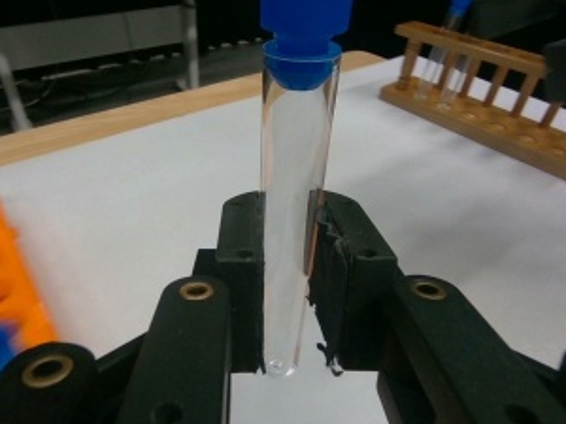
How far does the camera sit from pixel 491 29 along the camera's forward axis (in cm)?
24.5

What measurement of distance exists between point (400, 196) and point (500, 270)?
0.309 ft

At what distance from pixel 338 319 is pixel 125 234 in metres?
0.24

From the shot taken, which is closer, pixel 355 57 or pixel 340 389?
pixel 340 389

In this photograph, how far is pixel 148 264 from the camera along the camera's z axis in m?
0.27

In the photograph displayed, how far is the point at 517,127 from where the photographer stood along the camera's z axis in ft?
1.46

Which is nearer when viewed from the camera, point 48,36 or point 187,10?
point 48,36

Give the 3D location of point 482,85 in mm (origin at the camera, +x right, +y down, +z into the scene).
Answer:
(262, -167, 565)

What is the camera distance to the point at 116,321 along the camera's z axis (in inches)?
9.16

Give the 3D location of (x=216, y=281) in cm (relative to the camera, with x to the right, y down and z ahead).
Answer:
(-1.2, 1.3, 7.3)

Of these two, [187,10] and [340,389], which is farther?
[187,10]

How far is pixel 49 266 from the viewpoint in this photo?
259mm

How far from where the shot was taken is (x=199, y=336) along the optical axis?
6.0cm

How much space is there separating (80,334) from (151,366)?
201 mm

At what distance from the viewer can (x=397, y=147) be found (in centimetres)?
42.1

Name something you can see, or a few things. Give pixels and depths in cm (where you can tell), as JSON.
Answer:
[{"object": "wooden rack", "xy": [510, 129], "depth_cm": 43.9}, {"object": "clear test tube", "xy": [300, 176]}]

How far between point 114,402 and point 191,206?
265 millimetres

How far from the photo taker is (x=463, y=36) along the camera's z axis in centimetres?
43.2
